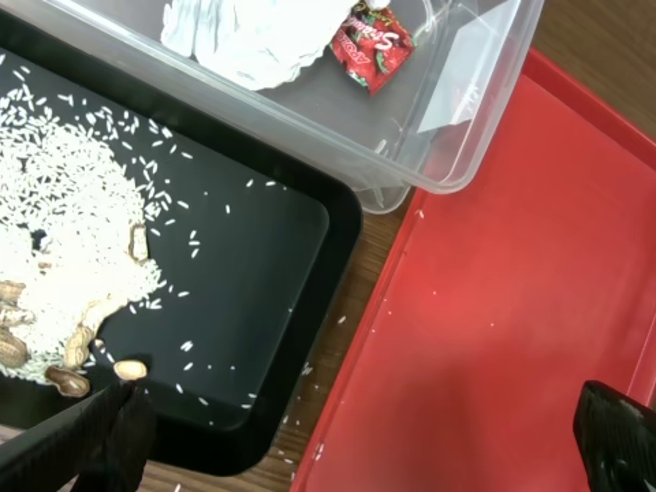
1. If the gripper moves 10 cm in the direction it points, is it still short of the red tray seen at (x=529, y=299), or not? Answer in JSON.
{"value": true}
2. On which side, left or right, of the fingers is the red tray seen at (x=529, y=299)? Answer in JSON.
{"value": "right"}
